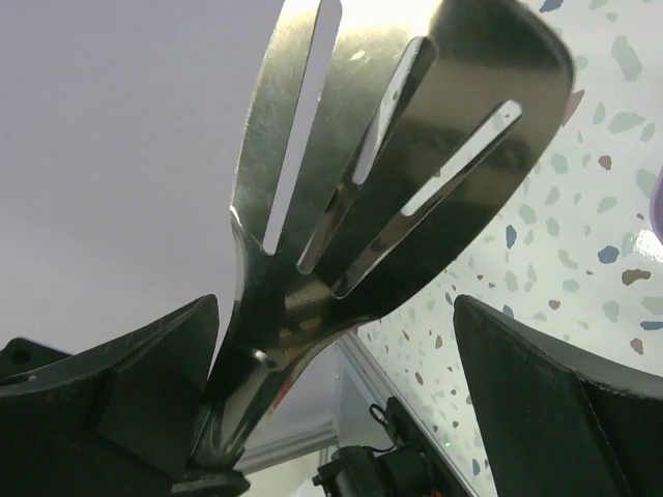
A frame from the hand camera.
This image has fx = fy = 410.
1. Is the distance from the camera to pixel (589,448) greater than the distance to pixel (144,397)?
(1) Yes (2) No
2
2. What's the camera depth reading for pixel (21,381)?
(1) 0.073 meters (2) 0.303 meters (3) 0.149 meters (4) 0.616 meters
1
3. Which is the more faraway one, pixel (211,275) or pixel (352,67)?
(1) pixel (352,67) (2) pixel (211,275)
2
4. Length of the straight line joining pixel (211,275) and pixel (589,448)?
(1) 0.585 meters (2) 0.178 meters (3) 0.323 meters (4) 1.060 meters
1
5. Find the distance between pixel (488,167) and the camera.
(1) 0.057 meters (2) 0.088 meters
2
6. From where this photo was taken, how far away is pixel (138,199)?
(1) 0.512 meters (2) 0.251 meters (3) 1.044 meters (4) 2.131 meters
1
